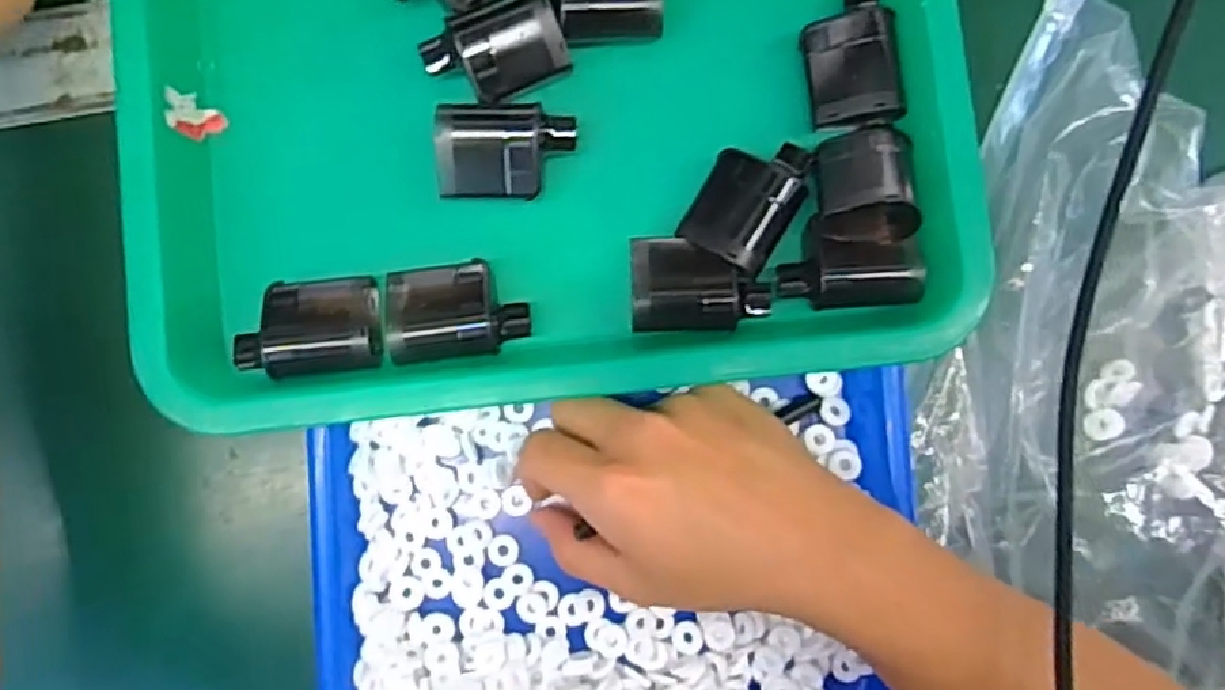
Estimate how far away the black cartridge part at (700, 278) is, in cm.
34.3
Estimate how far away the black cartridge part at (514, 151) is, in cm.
35.2
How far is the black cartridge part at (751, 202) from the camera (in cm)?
34.8
